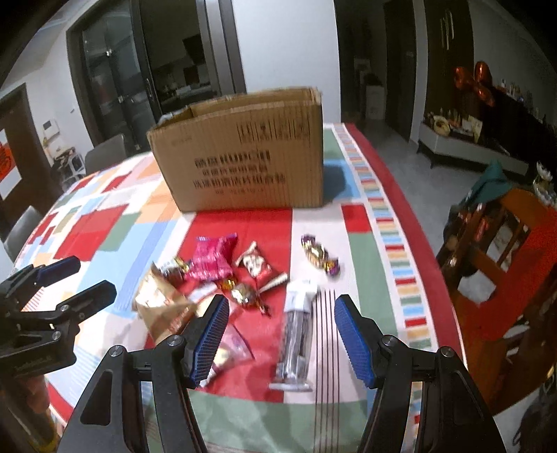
Operator: Let me know the depth of the point at x=118, y=132. No need to be exact.
Robot: about 1336 mm
Operator: is the point at x=243, y=192 closer than 500 mm to the camera
True or false?
Robot: true
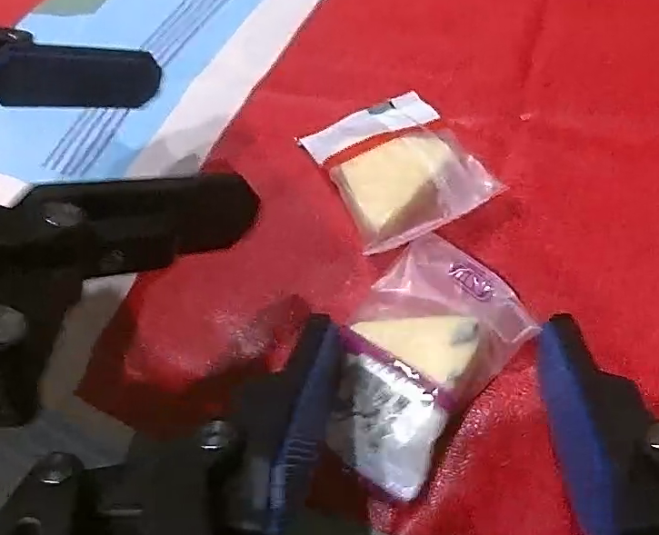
Operator: Let me know the depth of the point at x=451, y=440. No need to be exact.
Robot: about 120 mm
Operator: is the point at x=414, y=94 closer than 300 mm to the camera
True or false?
Robot: true
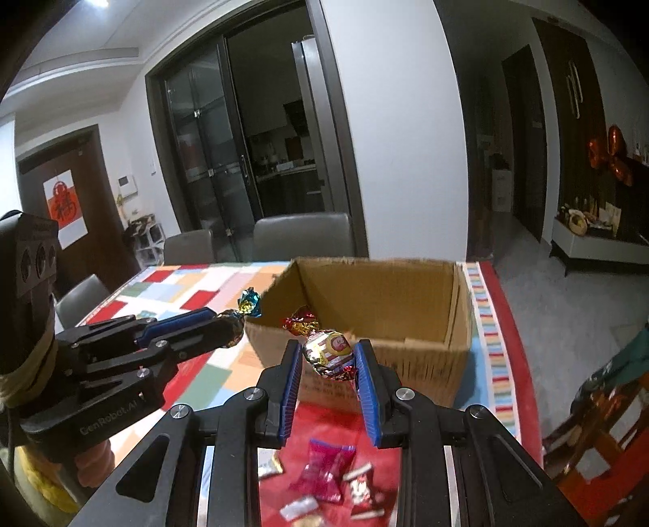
Operator: Let me know the depth of the point at x=408, y=425. No need to be exact.
Robot: about 67 mm
Operator: is the point at x=305, y=146 closer than 2000 mm to the camera
True or false?
Robot: false
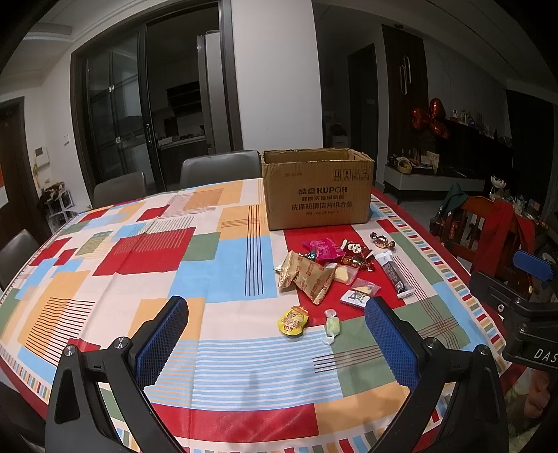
Operator: Let me know the depth of the point at x=235, y=243. No need to be exact.
Robot: about 444 mm
Operator: is the point at x=297, y=200 closer than 240 mm to the camera
True or false?
Robot: false
